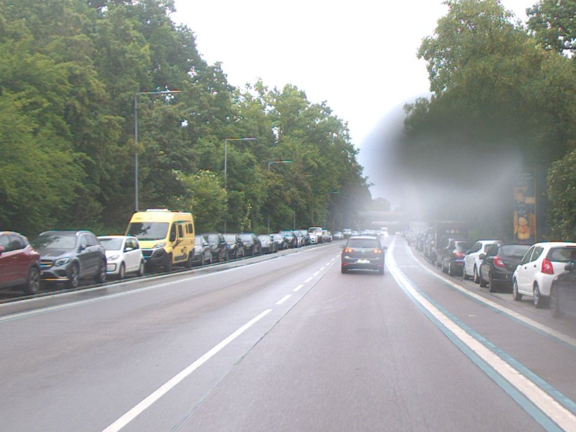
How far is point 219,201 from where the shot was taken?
6017cm

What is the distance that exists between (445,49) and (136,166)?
16897 mm

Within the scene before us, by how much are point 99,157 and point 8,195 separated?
741 centimetres

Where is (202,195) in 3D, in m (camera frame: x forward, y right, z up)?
(59.86, -5.72, 1.29)

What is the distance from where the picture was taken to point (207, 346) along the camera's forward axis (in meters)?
12.1

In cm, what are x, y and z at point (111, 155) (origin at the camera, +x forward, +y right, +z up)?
(3997, -782, 257)

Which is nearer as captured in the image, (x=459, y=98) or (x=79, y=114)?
(x=79, y=114)

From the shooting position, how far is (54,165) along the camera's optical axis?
111 feet

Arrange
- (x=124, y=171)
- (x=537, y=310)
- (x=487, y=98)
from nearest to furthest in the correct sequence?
(x=537, y=310) → (x=487, y=98) → (x=124, y=171)

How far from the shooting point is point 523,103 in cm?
4170

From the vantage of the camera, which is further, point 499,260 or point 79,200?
point 79,200

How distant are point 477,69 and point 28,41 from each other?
20319 millimetres

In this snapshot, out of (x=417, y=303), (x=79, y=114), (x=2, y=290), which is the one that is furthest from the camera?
(x=79, y=114)

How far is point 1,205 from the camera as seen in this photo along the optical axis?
107 feet

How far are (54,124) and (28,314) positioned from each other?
18430 millimetres

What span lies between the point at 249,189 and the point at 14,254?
4777 cm

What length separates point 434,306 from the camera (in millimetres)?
19663

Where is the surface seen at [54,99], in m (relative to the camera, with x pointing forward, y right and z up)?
(34.43, -8.87, 4.23)

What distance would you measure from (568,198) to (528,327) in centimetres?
3620

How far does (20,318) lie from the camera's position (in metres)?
17.2

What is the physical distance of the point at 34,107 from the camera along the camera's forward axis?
3415 cm

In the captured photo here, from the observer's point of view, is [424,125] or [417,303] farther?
[424,125]

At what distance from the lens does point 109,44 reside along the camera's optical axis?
4524 centimetres
